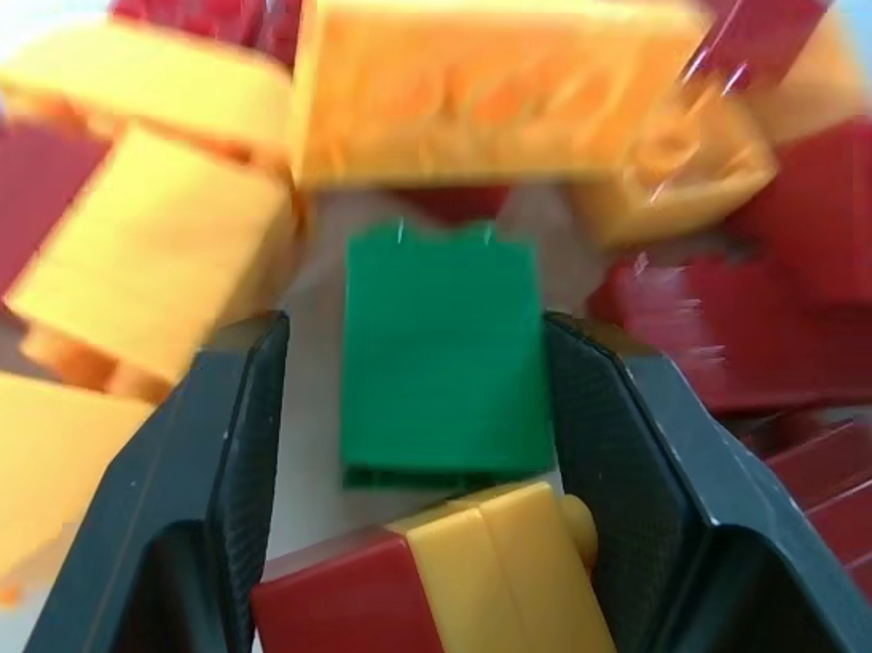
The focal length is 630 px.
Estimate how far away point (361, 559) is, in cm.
7.3
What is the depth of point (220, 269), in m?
0.10
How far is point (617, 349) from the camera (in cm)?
8.1
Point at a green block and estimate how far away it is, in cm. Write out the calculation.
Location: (447, 352)
Endpoints: (447, 230), (447, 486)
Size in pixels = 486 - 230 = 256 px
Real size ≈ 4.3 cm
Depth = focal length · real size / size in pixels = 630 · 4.3 / 256 = 10.6 cm
